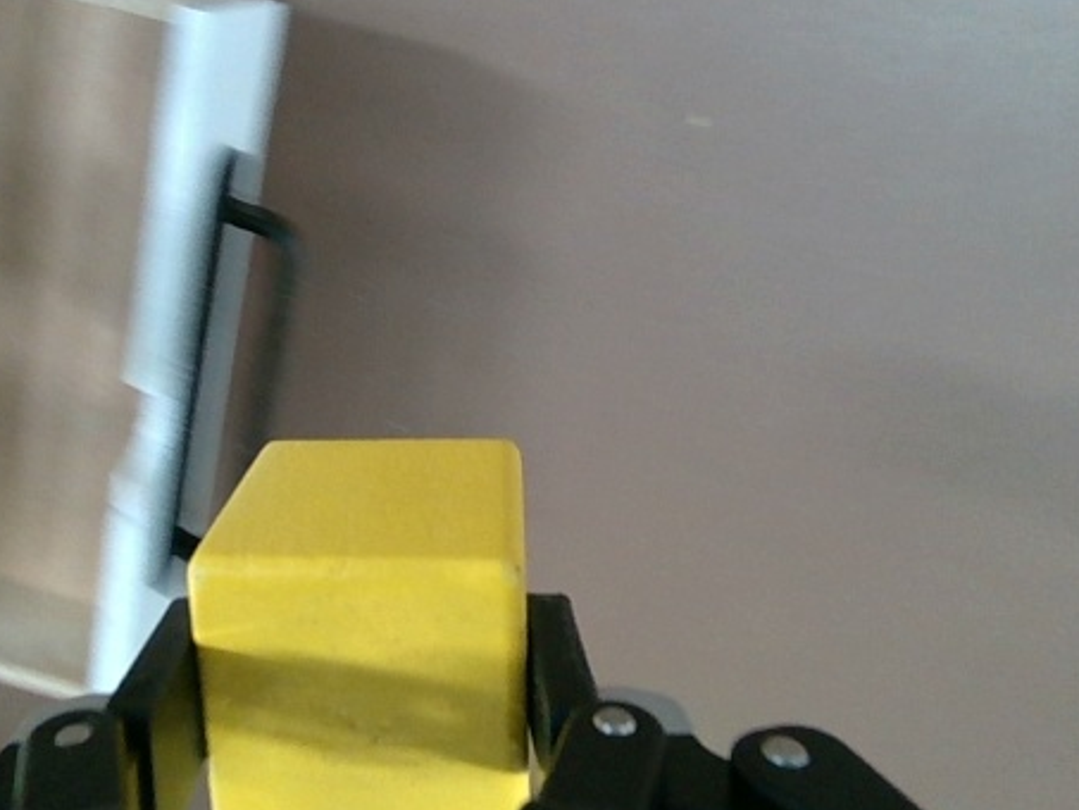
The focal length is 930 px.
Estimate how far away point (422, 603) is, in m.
0.14
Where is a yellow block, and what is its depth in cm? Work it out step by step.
Position in the image: (358, 572)
Edge pixels: (199, 646), (525, 642)
Size in pixels = √((525 - 199)² + (646 - 642)²) = 326 px
Real size ≈ 5.0 cm
Distance from the camera = focal length · real size / size in pixels = 930 · 5.0 / 326 = 14.3 cm
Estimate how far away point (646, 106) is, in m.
0.46
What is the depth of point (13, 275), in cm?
40.5
